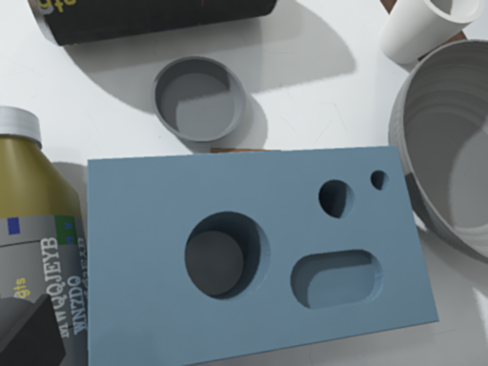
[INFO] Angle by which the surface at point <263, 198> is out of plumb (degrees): 90 degrees
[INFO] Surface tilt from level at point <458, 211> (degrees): 0 degrees
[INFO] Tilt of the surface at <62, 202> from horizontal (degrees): 62 degrees
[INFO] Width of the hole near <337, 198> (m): 0.017 m
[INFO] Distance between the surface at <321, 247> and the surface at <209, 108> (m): 0.110 m
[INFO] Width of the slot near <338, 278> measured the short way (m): 0.021 m
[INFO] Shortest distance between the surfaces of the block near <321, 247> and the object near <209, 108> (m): 0.023 m
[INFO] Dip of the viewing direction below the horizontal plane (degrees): 71 degrees
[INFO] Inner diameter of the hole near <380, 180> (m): 0.009 m
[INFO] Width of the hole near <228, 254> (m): 0.034 m
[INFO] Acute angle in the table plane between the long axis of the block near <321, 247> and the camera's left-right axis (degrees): 7 degrees
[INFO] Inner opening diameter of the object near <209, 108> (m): 0.049 m
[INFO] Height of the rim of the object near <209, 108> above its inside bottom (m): 0.010 m
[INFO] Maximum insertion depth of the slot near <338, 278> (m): 0.007 m
